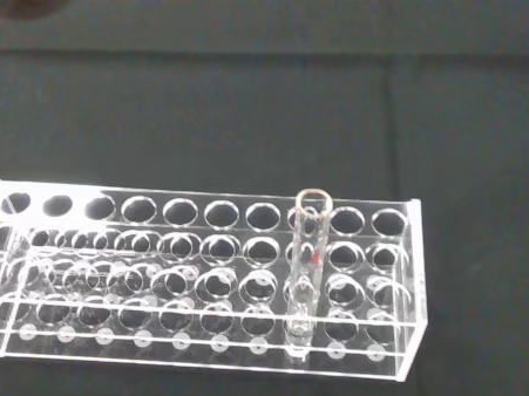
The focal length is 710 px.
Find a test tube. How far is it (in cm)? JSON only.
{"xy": [313, 204], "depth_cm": 33.1}
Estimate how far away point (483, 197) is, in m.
0.506
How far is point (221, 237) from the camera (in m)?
0.416
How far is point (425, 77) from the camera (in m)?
0.571
